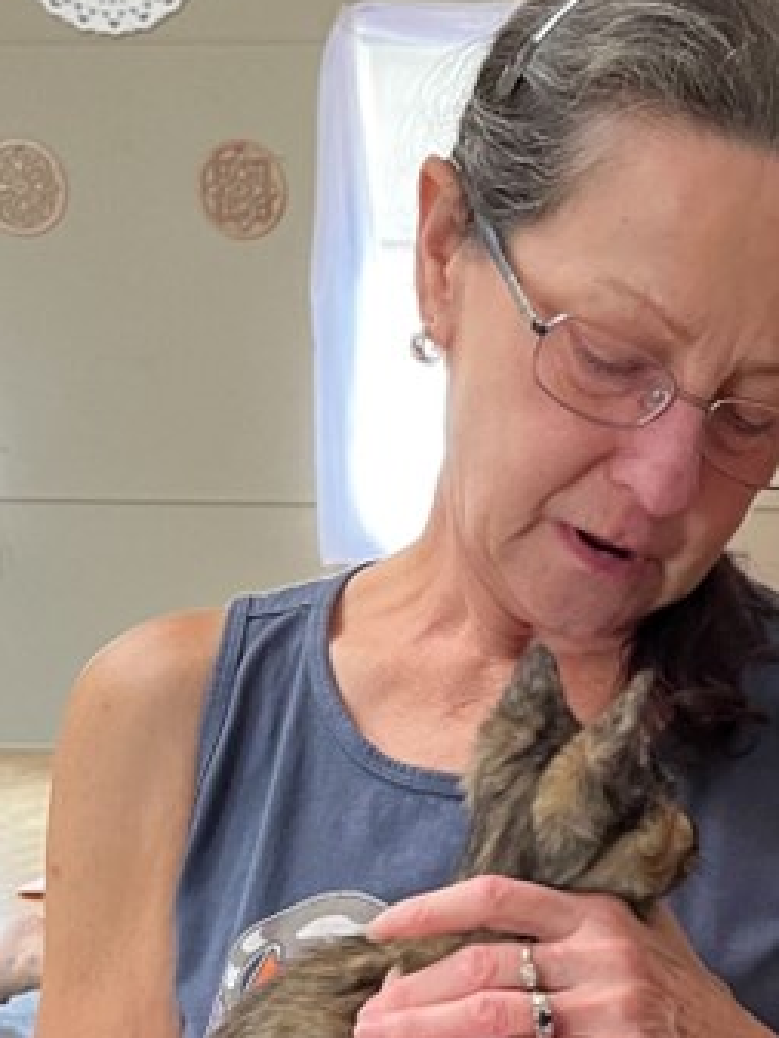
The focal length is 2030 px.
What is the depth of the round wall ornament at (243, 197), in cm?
657.4
